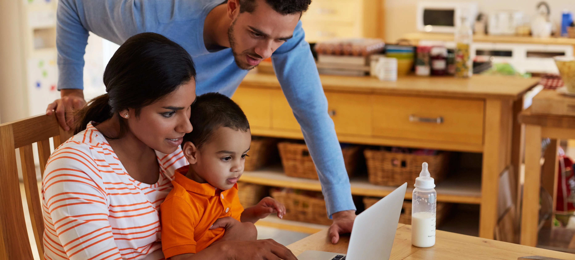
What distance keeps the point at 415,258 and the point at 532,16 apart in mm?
4837

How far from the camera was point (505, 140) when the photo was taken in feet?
8.24

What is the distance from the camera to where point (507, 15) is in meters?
5.16

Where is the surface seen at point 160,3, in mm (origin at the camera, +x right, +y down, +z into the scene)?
(-336, -333, 1465)

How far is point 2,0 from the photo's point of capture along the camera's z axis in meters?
3.77

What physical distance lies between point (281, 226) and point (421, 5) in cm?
346

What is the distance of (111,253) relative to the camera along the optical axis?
3.20 ft

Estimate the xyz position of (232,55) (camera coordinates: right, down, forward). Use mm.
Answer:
(-160, -215, 1602)

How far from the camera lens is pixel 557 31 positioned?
5199 millimetres

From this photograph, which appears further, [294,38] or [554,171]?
[554,171]

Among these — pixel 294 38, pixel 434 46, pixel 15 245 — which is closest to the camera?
pixel 15 245

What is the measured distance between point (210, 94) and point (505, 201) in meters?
1.84

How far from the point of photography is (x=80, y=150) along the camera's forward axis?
1011mm

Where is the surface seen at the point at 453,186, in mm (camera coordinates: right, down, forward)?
(762, 258, 2543)

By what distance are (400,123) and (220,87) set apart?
1.09 meters

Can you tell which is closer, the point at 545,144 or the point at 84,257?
the point at 84,257

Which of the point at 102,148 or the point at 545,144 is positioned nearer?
the point at 102,148

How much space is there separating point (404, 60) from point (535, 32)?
2.91 m

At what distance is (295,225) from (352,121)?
0.61m

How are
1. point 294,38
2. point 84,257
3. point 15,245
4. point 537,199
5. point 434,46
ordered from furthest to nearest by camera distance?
point 434,46
point 537,199
point 294,38
point 15,245
point 84,257

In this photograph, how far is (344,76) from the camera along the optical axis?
2793 mm

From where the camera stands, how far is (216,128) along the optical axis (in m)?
1.17

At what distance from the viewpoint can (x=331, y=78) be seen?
8.91ft
